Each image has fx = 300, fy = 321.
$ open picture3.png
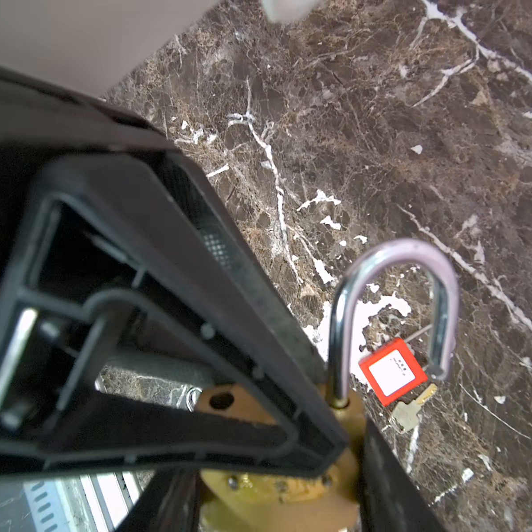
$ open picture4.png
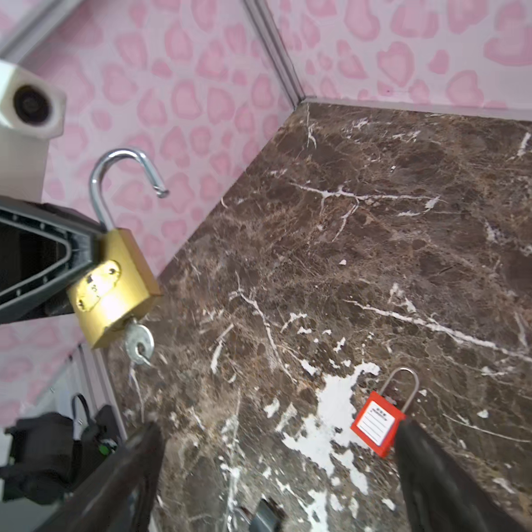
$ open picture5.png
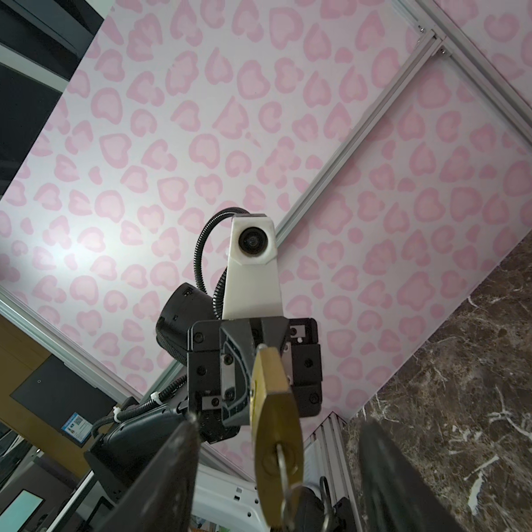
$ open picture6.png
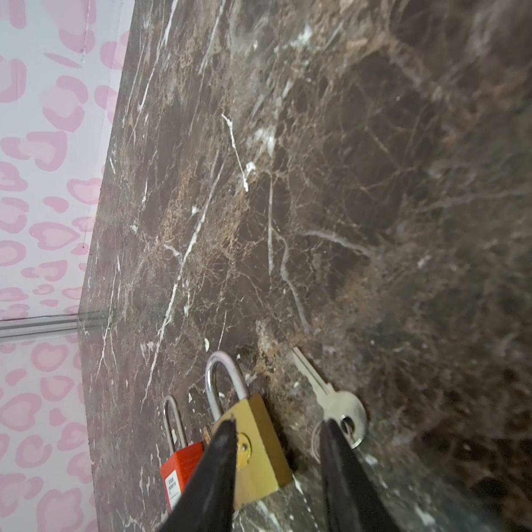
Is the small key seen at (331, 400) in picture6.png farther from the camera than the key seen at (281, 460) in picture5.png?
Yes.

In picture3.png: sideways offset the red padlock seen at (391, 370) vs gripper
Right by 105 mm.

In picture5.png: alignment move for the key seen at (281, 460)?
Right by 3 mm, down by 11 mm.

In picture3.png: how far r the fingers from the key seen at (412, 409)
About 231 mm.

